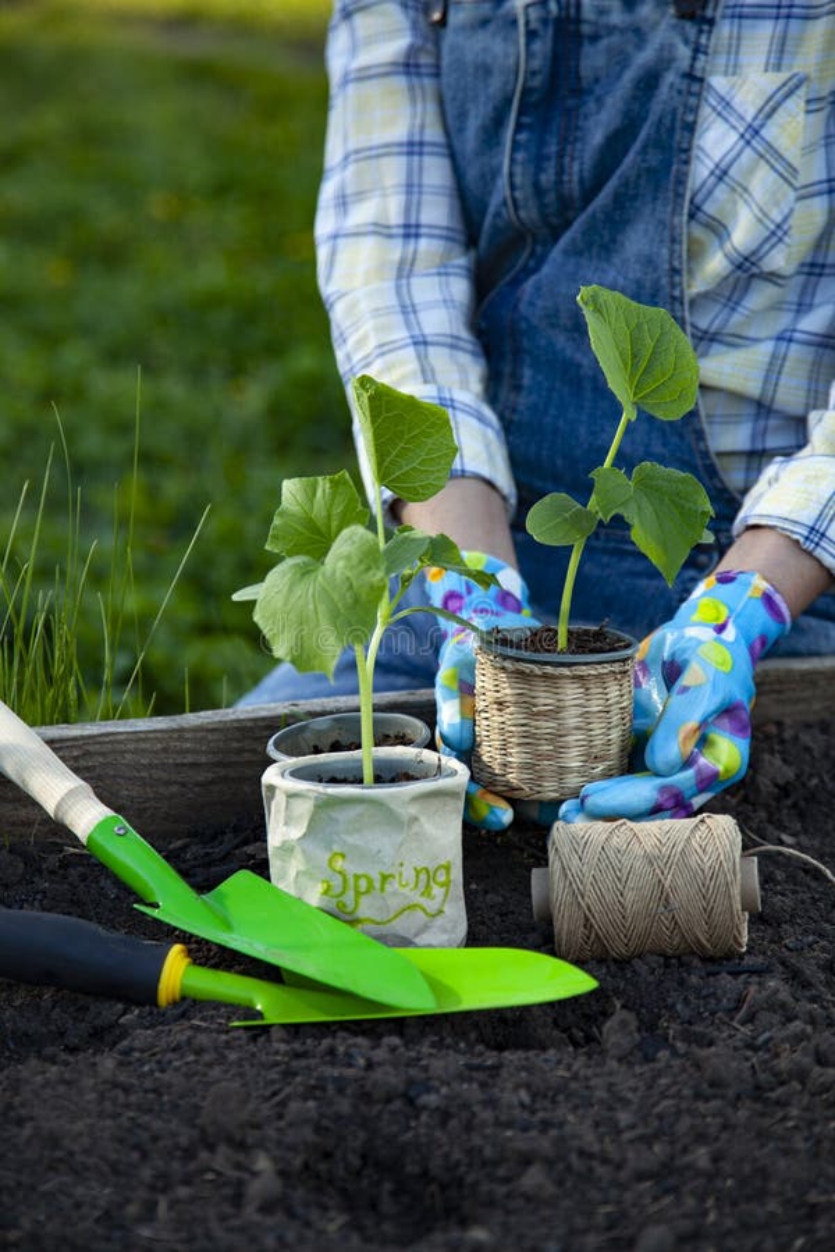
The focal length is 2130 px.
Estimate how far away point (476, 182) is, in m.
1.386
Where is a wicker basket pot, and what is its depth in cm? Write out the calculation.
Location: (551, 718)
Edges: (472, 761), (632, 673)
Size in pixels = √((632 - 472)² + (761 - 673)²) = 183 px
Actual size ≈ 9.1 cm
Distance from the camera = focal length × actual size / size in pixels = 2130 × 9.1 / 183 = 105.9 cm
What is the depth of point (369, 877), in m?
0.987
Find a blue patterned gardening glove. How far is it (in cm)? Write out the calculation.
Location: (465, 664)
Edges: (471, 822), (473, 552)
Size in pixels = √((473 - 471)² + (822 - 552)²) = 270 px
Actual size ≈ 14.4 cm
Distance from the camera = focal length × actual size / size in pixels = 2130 × 14.4 / 270 = 113.6 cm
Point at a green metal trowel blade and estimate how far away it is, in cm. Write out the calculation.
Location: (439, 970)
Edges: (185, 995), (589, 975)
Size in pixels = √((589 - 185)² + (995 - 975)²) = 404 px
Actual size ≈ 18.2 cm
Distance from the camera = focal length × actual size / size in pixels = 2130 × 18.2 / 404 = 96.0 cm
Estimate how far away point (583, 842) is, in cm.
100.8
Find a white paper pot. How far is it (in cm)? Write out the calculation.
Location: (372, 842)
Edges: (266, 769), (465, 909)
Size in pixels = √((465 - 266)² + (909 - 769)²) = 243 px
Actual size ≈ 11.3 cm
Distance from the camera = focal length × actual size / size in pixels = 2130 × 11.3 / 243 = 99.0 cm
